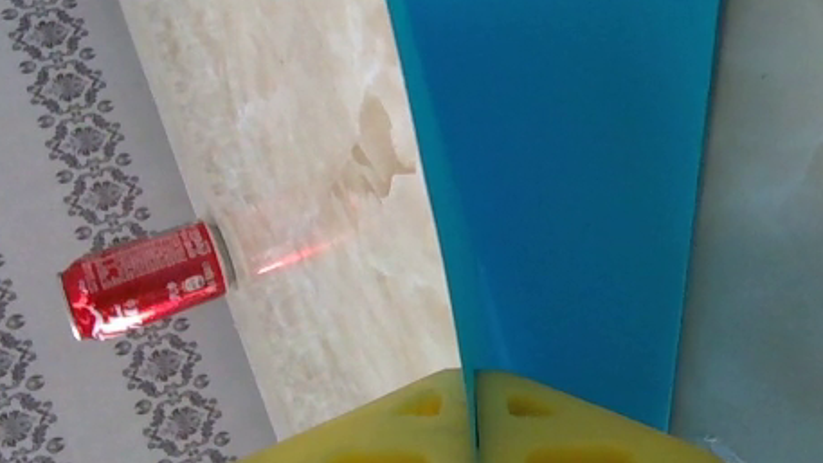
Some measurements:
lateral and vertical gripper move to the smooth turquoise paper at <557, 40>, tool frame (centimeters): 1.4 right; 3.7 up
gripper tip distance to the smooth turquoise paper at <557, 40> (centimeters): 5.8
